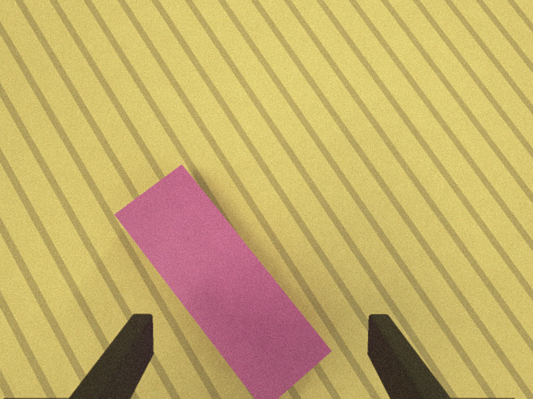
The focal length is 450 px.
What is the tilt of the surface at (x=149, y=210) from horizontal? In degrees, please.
0
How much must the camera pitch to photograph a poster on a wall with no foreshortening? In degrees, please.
78
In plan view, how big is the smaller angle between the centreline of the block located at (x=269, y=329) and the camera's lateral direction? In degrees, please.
51
